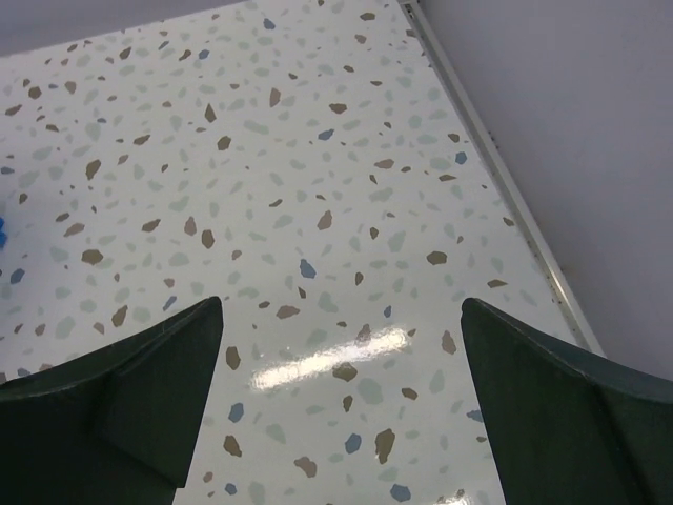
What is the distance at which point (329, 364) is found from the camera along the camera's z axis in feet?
1.175

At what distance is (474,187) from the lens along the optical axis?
1.381 ft

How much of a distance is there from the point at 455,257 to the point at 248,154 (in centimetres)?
23.9

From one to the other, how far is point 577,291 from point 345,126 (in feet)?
0.965

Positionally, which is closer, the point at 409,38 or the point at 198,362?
the point at 198,362

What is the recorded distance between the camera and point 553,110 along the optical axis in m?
0.375

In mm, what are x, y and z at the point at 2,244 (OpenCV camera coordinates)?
(-336, -14, 401)

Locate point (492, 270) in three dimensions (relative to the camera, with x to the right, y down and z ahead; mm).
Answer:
(139, 11, 388)

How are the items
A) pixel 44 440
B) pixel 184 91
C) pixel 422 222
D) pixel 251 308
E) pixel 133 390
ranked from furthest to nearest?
1. pixel 184 91
2. pixel 422 222
3. pixel 251 308
4. pixel 133 390
5. pixel 44 440

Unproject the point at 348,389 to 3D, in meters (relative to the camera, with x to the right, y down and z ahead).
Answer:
(0.003, 0.111, 0.350)

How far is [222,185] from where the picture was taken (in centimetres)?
42.5

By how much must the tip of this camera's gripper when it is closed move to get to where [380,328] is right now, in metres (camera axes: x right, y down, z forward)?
(0.033, 0.044, 0.220)

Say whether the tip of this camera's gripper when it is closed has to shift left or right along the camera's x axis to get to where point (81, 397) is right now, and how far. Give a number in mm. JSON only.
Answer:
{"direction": "left", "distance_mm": 45}

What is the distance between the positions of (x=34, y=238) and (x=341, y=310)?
31.3 cm

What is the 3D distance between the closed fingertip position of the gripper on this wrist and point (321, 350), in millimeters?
223

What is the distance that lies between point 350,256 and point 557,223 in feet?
0.694

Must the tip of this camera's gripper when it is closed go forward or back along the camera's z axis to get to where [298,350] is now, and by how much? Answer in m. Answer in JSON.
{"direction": "forward", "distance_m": 0.213}

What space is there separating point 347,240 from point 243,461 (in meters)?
0.211

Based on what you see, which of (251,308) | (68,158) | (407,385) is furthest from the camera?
(68,158)

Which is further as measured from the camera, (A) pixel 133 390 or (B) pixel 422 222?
(B) pixel 422 222

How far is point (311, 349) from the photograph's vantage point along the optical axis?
36.3 centimetres

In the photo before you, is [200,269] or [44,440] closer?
[44,440]

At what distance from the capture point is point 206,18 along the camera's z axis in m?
0.514

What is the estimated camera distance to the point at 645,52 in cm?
27.6

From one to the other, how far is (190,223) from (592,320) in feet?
1.327

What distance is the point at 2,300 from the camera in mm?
382

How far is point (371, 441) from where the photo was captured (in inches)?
13.19
